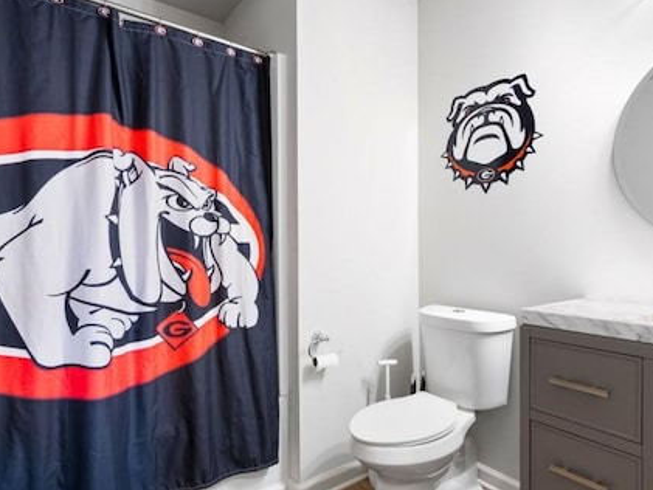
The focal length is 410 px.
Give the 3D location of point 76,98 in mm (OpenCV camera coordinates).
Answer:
(-872, -513, 1483)

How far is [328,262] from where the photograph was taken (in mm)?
1953

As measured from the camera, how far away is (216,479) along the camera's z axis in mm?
1695

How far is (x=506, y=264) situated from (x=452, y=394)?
64 cm

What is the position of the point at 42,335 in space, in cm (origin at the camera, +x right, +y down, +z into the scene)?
(-93, 30, 139)

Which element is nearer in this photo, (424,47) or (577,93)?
(577,93)

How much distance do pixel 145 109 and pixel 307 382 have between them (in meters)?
1.34

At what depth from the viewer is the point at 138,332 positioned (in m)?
1.56

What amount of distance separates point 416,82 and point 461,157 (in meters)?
0.55

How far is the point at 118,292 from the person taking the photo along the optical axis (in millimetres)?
1522

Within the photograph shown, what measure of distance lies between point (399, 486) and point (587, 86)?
172 cm

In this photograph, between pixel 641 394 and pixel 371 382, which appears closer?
pixel 641 394

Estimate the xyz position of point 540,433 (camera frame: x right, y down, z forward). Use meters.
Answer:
(0.68, 0.60, 1.27)

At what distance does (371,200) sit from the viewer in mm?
2114

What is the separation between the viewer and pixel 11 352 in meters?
1.34

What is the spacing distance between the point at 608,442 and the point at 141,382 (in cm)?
155

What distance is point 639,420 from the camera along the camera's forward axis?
1.05 metres

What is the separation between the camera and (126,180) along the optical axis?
1.56 metres

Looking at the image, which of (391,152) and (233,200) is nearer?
(233,200)

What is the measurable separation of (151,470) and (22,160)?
3.92 ft

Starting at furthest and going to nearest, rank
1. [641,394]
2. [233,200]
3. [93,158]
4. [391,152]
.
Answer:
[391,152] → [233,200] → [93,158] → [641,394]

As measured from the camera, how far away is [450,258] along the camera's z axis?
212 cm

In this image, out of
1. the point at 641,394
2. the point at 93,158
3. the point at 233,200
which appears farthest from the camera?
the point at 233,200
